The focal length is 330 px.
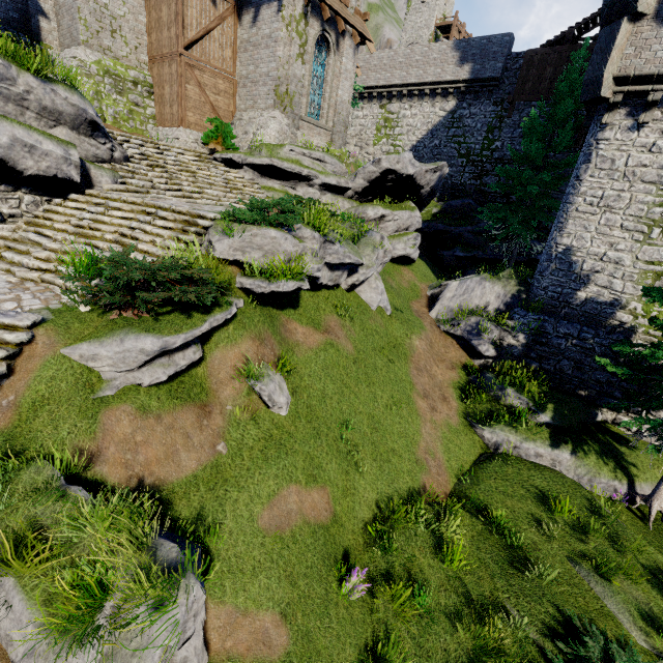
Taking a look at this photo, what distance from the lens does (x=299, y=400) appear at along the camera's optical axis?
28.2ft

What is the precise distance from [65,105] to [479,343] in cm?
1608

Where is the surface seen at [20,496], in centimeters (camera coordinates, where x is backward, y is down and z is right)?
(-441, 220, -415)

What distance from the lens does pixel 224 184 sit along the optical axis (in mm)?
14477

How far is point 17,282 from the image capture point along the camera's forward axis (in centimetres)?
756

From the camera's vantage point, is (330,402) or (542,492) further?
(542,492)

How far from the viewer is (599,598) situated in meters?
7.56

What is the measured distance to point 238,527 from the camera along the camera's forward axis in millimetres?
6176

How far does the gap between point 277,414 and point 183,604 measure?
412 centimetres

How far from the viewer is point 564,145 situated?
58.4 ft

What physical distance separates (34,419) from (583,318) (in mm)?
16667

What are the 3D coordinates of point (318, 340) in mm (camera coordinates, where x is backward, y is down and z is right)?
(-10125, 269, -396)

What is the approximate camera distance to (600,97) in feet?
36.7

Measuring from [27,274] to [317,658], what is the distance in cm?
992

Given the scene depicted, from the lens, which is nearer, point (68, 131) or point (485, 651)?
point (485, 651)

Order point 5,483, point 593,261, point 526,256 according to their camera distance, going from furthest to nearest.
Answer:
point 526,256, point 593,261, point 5,483

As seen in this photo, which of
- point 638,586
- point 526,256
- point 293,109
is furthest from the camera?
point 526,256

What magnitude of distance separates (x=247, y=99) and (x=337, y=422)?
17289 millimetres

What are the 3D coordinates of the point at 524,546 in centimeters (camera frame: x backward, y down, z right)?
(-857, 556, 499)

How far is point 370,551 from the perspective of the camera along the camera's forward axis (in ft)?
25.5

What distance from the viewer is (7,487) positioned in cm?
441

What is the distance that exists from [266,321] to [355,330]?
382cm

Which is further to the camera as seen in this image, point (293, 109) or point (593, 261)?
point (293, 109)
